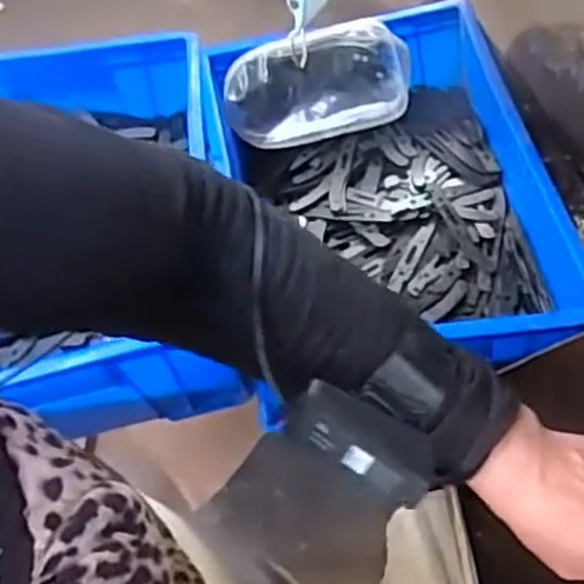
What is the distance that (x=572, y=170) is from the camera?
760 mm

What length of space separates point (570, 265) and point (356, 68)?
0.33 m

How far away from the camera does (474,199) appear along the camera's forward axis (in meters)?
0.76

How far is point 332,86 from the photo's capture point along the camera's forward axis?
2.682ft

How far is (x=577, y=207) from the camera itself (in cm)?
72.9

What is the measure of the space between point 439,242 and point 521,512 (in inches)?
14.93

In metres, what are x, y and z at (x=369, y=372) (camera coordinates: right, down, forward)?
(0.039, 0.039, 0.377)

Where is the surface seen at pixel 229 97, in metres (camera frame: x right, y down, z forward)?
(-0.063, -0.210, 0.835)

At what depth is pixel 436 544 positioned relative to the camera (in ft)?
1.76

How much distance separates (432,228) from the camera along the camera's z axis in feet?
2.46

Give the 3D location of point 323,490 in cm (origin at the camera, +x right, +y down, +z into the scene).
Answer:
(6.0, 33.0, 131.0)

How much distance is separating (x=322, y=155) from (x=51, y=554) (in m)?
0.64

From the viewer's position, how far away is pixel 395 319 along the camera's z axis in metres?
0.39

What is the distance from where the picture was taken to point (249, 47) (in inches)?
32.25

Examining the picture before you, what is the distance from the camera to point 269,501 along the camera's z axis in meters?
1.34
